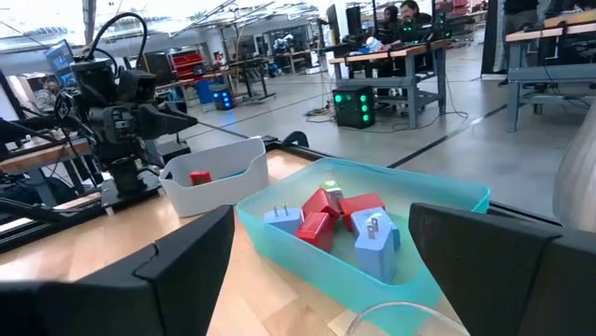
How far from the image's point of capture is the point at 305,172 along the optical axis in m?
0.476

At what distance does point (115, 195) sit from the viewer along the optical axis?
25.99 inches

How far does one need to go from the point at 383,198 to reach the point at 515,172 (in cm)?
212.5

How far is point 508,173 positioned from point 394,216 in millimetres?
2105

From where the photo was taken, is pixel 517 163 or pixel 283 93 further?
pixel 283 93

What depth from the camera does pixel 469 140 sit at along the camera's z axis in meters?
2.715

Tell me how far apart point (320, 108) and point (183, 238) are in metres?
4.816

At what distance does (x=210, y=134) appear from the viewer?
4648 millimetres

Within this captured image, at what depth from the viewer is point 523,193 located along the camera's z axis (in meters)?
1.816

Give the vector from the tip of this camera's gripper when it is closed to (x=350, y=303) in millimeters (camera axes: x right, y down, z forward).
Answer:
(41, 112, 178)

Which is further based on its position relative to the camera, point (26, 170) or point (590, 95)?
point (590, 95)

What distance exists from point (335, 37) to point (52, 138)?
3.423 metres

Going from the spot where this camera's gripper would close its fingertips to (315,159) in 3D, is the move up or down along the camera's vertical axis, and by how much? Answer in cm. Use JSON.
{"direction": "up", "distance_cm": 3.4}

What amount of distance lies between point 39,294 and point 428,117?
151.05 inches

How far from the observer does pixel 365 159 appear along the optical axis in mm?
2796

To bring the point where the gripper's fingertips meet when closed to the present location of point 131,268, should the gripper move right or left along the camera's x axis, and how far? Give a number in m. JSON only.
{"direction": "left", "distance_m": 0.044}

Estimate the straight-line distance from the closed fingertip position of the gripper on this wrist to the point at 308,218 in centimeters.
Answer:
26.9

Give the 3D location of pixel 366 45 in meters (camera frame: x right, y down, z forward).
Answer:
(0.820, -1.420, 3.546)

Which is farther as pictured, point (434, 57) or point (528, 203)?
point (434, 57)

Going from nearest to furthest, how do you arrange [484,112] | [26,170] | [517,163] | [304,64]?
[26,170], [517,163], [484,112], [304,64]

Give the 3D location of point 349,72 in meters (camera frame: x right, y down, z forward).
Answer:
(0.666, -1.202, 3.873)

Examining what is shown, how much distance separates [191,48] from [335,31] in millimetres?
2868

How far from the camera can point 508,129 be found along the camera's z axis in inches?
108.08

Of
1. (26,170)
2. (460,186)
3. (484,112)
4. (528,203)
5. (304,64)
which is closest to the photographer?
(460,186)

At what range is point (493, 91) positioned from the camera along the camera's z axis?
3999 mm

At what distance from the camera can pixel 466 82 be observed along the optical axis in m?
4.834

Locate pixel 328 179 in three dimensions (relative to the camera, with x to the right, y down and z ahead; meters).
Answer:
(0.052, 0.022, 0.496)
